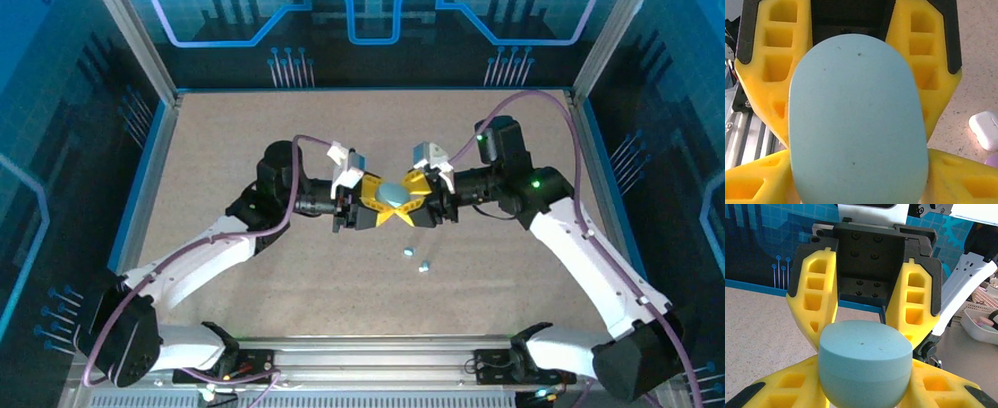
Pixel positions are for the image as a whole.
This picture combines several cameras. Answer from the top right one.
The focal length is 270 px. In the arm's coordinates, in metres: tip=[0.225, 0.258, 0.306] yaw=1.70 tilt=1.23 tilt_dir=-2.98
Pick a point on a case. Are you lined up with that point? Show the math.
Case: at (857, 123)
Where the gripper would land if it went straight down: (860, 163)
Gap right in the image: about 0.001 m
Gap up in the image: about 0.001 m
Image right, in the arm's axes = (cos(yaw), sin(yaw)) = (cos(1.70), sin(1.70)) = (-0.129, 0.992)
Image up, in the arm's axes = (-sin(yaw), cos(yaw)) = (-0.992, -0.129)
Move = gap right * image right + gap up * image up = 0.001 * (-0.129, 0.992) + 0.001 * (-0.992, -0.129) = (-0.001, 0.001) m
Goal = tip + move = (0.225, 0.258) + (-0.001, 0.001) = (0.224, 0.259) m
Length of the move = sqrt((-0.001)^2 + 0.001^2) = 0.001 m
Lined up (within 0.02 m)? 0.001 < 0.02, so yes
